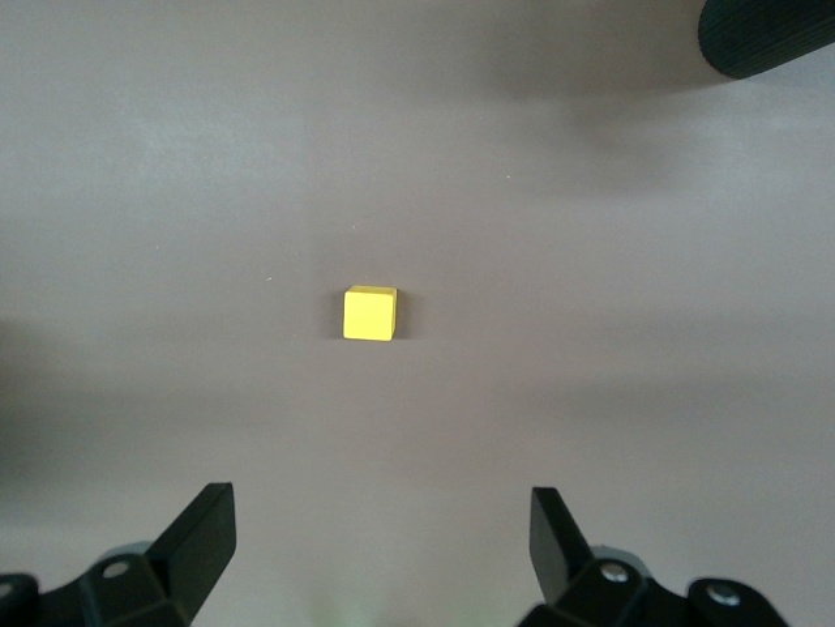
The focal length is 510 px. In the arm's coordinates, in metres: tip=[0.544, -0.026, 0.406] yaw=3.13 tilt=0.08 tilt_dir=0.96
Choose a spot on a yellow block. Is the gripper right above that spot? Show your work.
Yellow block: pixel (369, 306)
Where the gripper would land: (423, 303)
Offset right in the image ≈ -0.052 m
Offset up in the image ≈ 0.005 m
Image right, in the arm's axes = (cos(yaw), sin(yaw)) = (cos(3.13), sin(3.13)) = (-1.000, 0.012)
Image up, in the arm's axes = (-sin(yaw), cos(yaw)) = (-0.012, -1.000)
Move = offset right × image right + offset up × image up = -0.052 × (-1.000, 0.012) + 0.005 × (-0.012, -1.000) = (0.052, -0.006) m
Goal = tip + move = (0.544, -0.026) + (0.052, -0.006) = (0.596, -0.032) m
Length of the move = √(0.052² + (-0.006)²) = 0.052 m
Lined up (within 0.02 m)? 0.052 ≥ 0.02, so no
